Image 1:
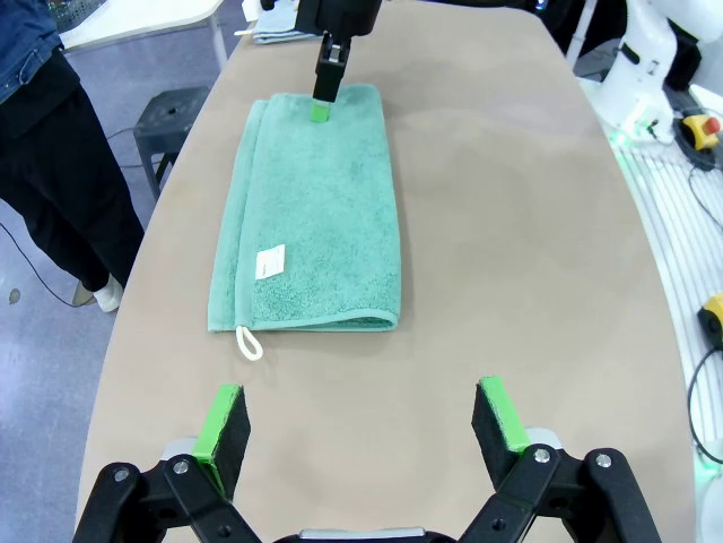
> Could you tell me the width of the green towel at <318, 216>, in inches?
Approx. 7.3 inches
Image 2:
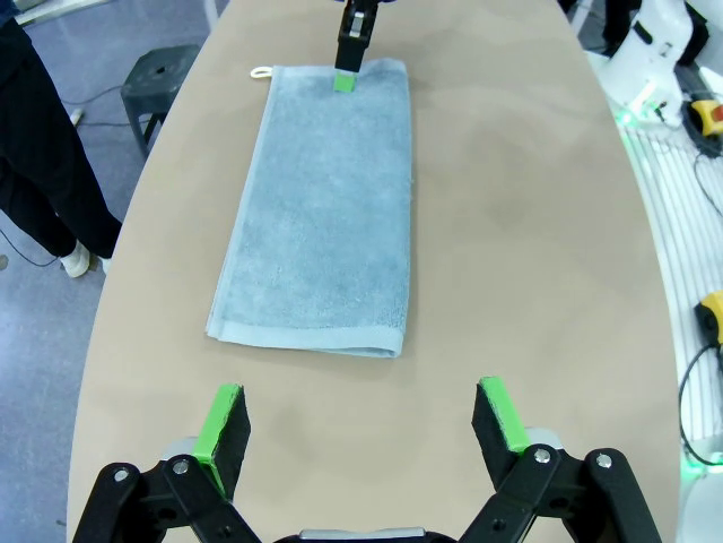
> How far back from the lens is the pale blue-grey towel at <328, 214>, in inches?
Approx. 15.2 inches
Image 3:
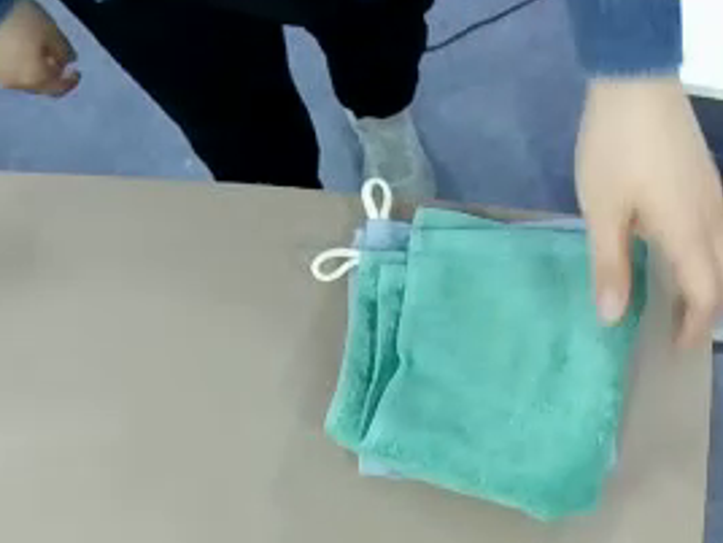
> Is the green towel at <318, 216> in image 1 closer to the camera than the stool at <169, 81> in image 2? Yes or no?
Yes
